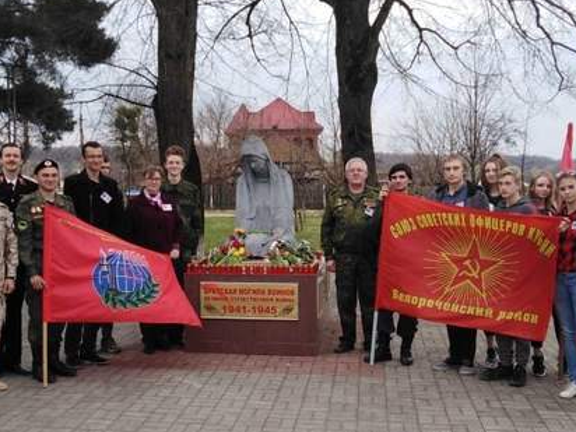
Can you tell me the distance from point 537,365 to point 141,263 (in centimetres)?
396

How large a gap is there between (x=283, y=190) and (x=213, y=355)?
2315 mm

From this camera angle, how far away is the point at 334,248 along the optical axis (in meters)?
8.10

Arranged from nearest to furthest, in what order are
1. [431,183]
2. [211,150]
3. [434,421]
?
[434,421], [431,183], [211,150]

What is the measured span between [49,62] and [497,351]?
1546cm

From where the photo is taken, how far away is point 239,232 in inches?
343

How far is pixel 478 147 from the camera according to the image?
24062 mm

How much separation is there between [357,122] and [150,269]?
6.43 metres

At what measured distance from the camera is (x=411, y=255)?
294 inches

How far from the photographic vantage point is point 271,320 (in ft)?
26.3

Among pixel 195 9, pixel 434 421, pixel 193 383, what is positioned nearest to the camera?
pixel 434 421

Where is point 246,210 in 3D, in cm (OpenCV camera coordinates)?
(-51, -7, 930)

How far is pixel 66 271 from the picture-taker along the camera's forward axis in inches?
274

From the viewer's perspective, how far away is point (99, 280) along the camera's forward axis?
23.4ft

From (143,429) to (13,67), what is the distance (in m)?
17.3

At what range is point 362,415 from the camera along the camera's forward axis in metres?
5.90

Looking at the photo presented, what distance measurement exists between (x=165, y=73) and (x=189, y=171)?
4.84 ft

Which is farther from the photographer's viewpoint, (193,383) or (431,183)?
(431,183)

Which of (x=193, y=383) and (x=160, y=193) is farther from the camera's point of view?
(x=160, y=193)

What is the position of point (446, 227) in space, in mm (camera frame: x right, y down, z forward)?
(1501, 107, 7347)

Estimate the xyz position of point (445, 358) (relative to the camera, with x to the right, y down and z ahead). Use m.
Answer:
(1.62, 1.48, 7.99)

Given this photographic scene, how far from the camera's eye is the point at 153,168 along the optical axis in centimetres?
799
